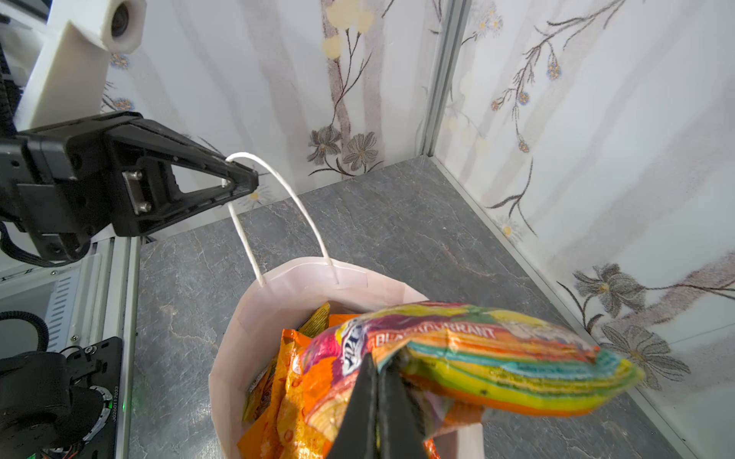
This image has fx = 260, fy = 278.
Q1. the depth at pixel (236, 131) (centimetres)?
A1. The camera is 51.0cm from pixel (236, 131).

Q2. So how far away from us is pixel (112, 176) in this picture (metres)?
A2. I'd estimate 0.160m.

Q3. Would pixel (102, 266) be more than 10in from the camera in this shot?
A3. Yes

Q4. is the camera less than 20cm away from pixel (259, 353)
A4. No

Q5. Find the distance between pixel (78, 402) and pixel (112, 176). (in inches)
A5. Around 15.8in.

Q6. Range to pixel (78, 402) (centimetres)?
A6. 35.2cm.

